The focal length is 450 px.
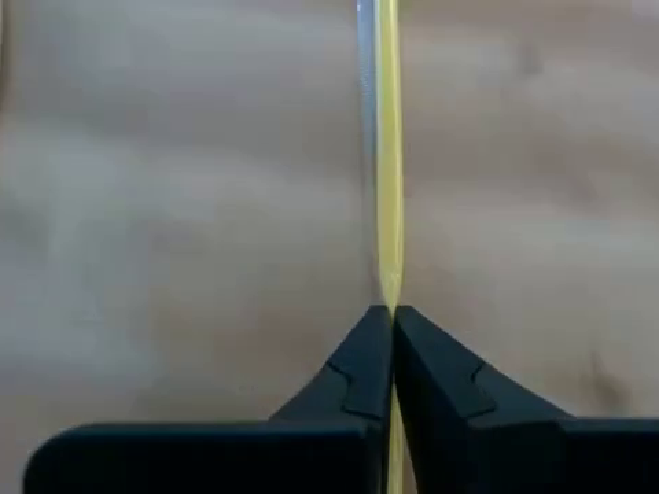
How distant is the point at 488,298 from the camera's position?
10.6 centimetres

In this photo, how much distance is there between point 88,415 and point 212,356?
0.033 metres

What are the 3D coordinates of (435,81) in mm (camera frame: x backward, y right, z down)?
(-108, 26, -41)

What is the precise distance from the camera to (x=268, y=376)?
108 millimetres

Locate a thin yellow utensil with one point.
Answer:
(386, 151)

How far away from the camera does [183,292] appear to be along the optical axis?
0.109m

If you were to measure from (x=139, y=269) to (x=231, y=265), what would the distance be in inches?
0.88

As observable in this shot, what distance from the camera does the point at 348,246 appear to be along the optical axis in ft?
0.354

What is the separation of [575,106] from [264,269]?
0.086 m

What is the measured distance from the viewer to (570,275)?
10.5 centimetres

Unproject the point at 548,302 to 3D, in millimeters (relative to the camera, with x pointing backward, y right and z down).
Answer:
(-105, 53, 14)

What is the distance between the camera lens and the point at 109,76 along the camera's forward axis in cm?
11.2

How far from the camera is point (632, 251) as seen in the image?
10.5cm

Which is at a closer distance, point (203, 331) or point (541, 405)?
point (541, 405)

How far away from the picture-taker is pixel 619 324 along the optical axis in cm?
10.4

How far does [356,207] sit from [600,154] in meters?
0.062
